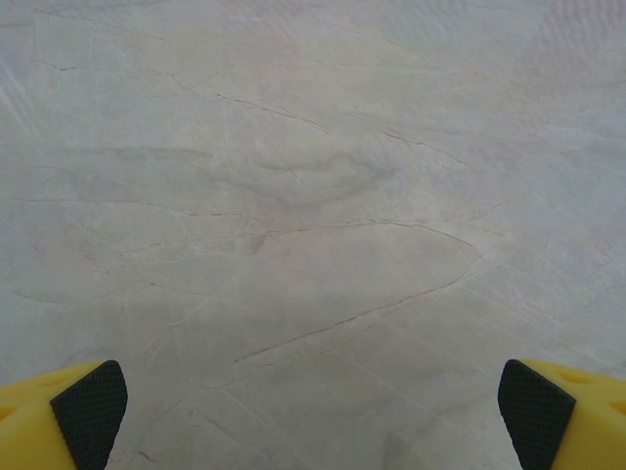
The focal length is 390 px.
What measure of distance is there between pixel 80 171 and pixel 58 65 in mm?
100

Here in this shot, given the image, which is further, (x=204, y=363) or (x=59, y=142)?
(x=59, y=142)

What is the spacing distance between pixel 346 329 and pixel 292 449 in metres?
0.05

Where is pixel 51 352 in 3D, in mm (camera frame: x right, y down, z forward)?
(-94, 43, 139)

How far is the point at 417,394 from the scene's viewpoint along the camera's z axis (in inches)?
5.49

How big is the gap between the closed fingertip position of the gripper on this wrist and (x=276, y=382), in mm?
51

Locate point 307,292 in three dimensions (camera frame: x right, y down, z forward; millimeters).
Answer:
(0, 23, 160)

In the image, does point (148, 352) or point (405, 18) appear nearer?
point (148, 352)

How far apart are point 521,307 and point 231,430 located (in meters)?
0.13

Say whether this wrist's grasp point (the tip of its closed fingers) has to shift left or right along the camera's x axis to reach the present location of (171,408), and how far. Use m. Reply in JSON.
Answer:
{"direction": "left", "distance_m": 0.048}

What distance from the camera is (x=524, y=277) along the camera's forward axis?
17.1cm

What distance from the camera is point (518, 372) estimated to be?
8.5 cm

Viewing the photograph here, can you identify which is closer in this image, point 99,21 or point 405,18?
point 99,21

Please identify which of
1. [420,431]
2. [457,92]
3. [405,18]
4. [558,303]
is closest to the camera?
[420,431]

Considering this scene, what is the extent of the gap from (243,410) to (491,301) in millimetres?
111

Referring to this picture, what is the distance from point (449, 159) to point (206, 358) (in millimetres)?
161

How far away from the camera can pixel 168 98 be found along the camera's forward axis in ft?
0.74

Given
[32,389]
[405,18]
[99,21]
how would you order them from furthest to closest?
[405,18] → [99,21] → [32,389]

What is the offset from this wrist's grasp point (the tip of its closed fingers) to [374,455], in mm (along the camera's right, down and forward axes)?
(21, 38, 35)

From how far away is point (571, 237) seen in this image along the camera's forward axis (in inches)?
7.30

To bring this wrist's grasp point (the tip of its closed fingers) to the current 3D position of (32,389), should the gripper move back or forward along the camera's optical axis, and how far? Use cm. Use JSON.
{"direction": "back", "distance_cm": 1.8}

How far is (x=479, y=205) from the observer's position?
0.636 feet

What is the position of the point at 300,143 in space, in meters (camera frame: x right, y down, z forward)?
(-0.004, -0.051, 0.211)

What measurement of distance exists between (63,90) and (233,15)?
0.13m

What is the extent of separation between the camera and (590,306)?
0.16m

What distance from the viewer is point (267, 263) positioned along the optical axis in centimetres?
16.6

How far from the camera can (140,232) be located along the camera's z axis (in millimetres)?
171
